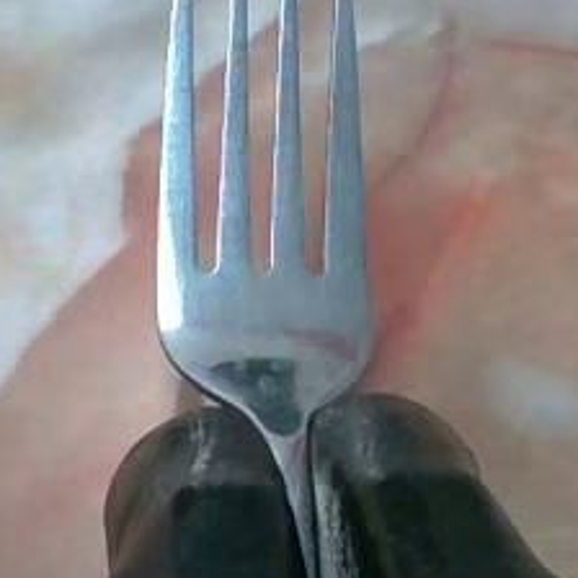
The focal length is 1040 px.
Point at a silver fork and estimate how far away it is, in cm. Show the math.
Location: (274, 341)
Edges: (158, 286), (367, 286)
Size in the image = 367 − 158 = 209 px
Actual size ≈ 2.6 cm
Depth = focal length × actual size / size in the image = 1040 × 2.6 / 209 = 12.9 cm
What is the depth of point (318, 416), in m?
0.110
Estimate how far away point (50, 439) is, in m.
0.120
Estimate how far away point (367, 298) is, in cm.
13.0
